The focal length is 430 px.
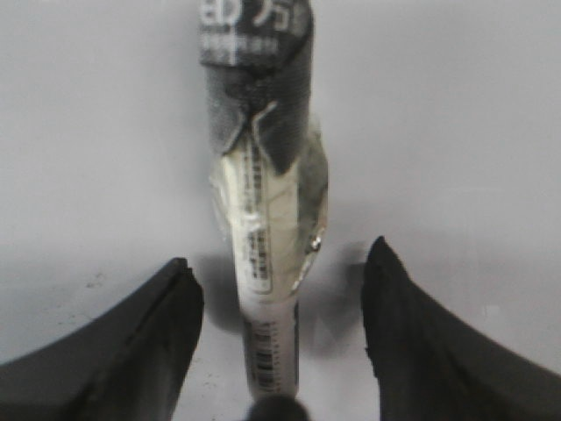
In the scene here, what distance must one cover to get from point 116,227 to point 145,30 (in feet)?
0.183

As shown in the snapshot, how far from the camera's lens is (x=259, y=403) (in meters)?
0.122

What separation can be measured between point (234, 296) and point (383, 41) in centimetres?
8.6

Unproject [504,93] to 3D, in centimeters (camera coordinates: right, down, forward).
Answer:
(5.9, -2.6, 11.5)

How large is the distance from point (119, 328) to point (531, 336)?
0.133 metres

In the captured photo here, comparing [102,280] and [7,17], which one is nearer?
[7,17]

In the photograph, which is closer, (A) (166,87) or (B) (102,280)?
(A) (166,87)

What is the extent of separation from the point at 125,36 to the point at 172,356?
0.256 feet

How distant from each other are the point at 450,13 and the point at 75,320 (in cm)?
14.1

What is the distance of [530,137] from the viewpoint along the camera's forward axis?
120 millimetres

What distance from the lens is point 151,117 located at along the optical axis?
11.5cm

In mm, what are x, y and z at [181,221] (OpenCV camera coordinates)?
(-29, 9, 126)

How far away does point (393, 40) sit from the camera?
10.9 centimetres

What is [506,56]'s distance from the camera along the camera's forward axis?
0.112 m

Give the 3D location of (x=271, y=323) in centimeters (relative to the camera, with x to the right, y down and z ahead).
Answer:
(-0.2, 3.2, 10.5)

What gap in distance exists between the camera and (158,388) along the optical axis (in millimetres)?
91

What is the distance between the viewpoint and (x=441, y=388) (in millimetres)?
76

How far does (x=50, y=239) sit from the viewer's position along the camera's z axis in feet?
0.418

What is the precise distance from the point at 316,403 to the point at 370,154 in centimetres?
9.3

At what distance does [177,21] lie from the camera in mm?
106
